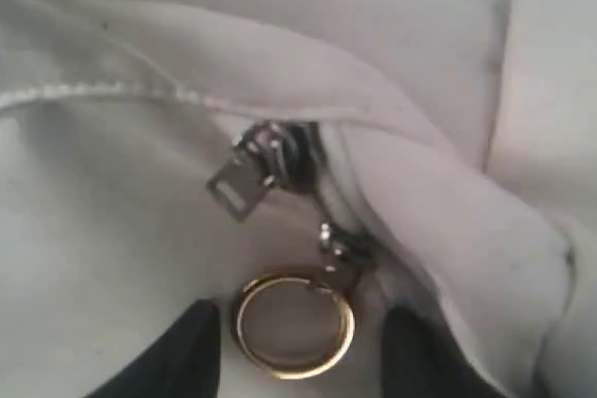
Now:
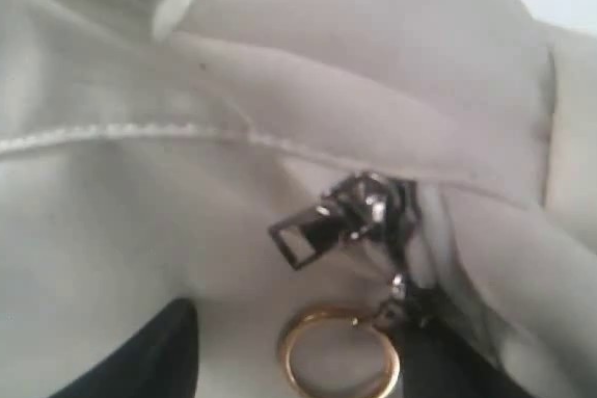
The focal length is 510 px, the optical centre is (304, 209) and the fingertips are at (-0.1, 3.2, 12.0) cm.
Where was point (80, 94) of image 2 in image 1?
[18, 57]
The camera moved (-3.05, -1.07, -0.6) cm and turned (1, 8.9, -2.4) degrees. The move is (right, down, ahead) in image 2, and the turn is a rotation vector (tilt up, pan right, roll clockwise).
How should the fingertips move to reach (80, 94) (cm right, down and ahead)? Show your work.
Same point in image 1: (18, 57)
Lens distortion: small
Corrected for the turn = (18, 57) rotated by (-1, -8.9, 2.4) degrees = (-87, 36)
Shift in x = -87 − 80 = -167 px
Pixels from centre = -87 − 304 = -391 px
Depth = (focal length × move right − pixels from centre × move ahead) ÷ shift = (510 × (-3.05) − (-391) × (-0.6)) ÷ (-167) = (-1555.5 − 234.6) ÷ (-167) = -1790.1 ÷ (-167) = 10.7 cm
Right of the camera = (x − centre x) × depth ÷ focal length = (80 − 304) × 10.7 ÷ 510 = -4.7 cm
Down from the camera = (y − centre y) × depth ÷ focal length = (94 − 209) × 10.7 ÷ 510 = -2.4 cm
From the fingertips = (right, down, depth) − fingertips = (-4.7, -2.4, 10.7) − (-0.1, 3.2, 12.0) = (-4.6, -5.6, -1.3) cm
Between the fingers? no
